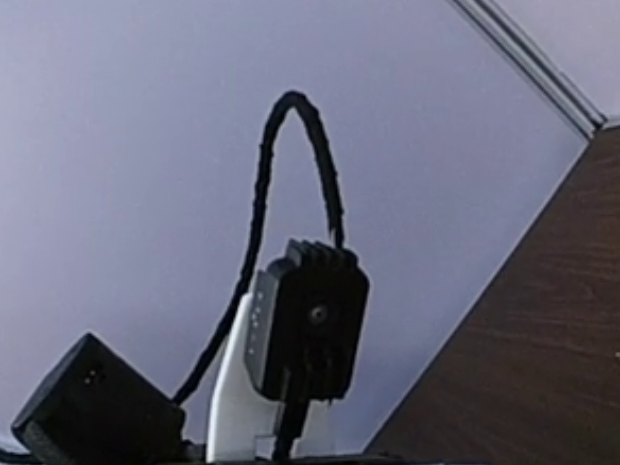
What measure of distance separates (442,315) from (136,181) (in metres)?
0.382

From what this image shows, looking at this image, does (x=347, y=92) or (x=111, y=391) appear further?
(x=347, y=92)

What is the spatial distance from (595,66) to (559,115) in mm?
110

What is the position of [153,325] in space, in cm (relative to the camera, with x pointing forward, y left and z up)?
(76.6, 17.0, -10.0)

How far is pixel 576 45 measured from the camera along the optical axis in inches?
30.84

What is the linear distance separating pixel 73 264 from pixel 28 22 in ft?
0.884

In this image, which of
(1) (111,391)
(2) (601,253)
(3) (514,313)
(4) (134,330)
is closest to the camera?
(1) (111,391)

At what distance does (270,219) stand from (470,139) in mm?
264

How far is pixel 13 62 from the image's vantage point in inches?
28.89

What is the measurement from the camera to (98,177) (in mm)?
755

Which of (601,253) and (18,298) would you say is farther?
(18,298)

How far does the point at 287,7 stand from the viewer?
80.7 cm

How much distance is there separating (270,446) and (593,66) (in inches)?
27.39

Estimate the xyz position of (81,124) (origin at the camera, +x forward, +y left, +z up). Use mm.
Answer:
(752, 249, 115)

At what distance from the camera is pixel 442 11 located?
0.853m

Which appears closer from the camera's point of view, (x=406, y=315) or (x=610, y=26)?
(x=610, y=26)

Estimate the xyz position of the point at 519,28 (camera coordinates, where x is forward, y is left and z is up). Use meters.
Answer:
(0.841, -0.255, 0.253)

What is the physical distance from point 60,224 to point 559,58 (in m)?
0.612

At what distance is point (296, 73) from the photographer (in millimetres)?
809

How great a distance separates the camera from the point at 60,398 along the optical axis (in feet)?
0.932

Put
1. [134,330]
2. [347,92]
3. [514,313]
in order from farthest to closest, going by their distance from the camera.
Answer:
[347,92] → [134,330] → [514,313]

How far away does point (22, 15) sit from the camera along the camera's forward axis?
2.414 ft

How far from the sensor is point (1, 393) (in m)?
0.726
